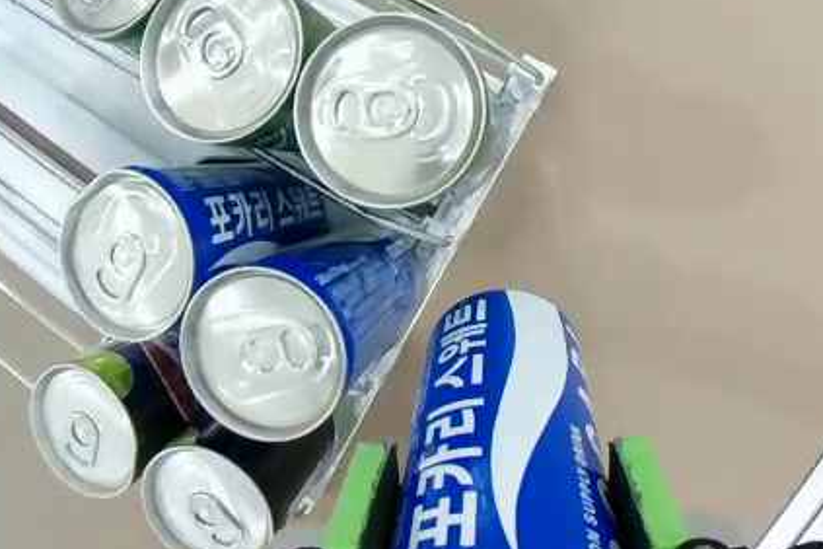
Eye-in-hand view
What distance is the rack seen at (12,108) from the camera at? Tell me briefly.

It's 0.323 m away.

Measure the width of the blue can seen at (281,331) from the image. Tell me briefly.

Approximately 0.047 m.

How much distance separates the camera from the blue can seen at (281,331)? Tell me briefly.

Maybe 0.190 m.

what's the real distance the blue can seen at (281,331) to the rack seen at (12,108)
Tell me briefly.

That's roughly 0.276 m.

